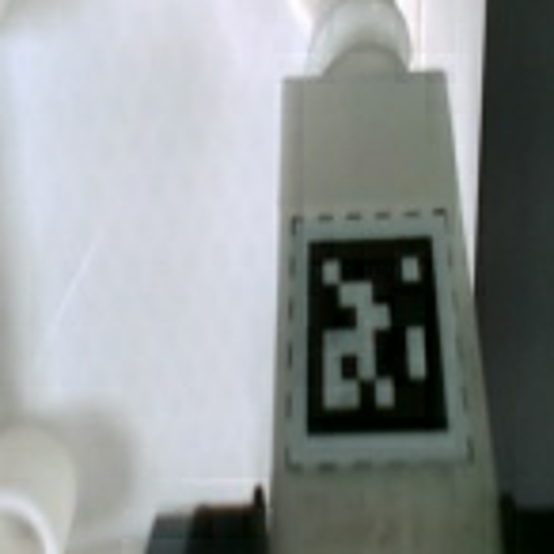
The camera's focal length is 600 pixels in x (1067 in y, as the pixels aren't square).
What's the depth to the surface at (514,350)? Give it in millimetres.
Roughly 236 millimetres from the viewpoint.
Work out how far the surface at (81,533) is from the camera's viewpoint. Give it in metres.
It's 0.235 metres away.
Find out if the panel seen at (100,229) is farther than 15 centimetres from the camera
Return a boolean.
True
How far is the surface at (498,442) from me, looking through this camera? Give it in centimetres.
The camera is 24.6 centimetres from the surface at (498,442).
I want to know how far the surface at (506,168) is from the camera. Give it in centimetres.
About 21.8 centimetres from the camera.
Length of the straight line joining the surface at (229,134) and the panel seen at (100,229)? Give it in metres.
They're about 0.047 metres apart.
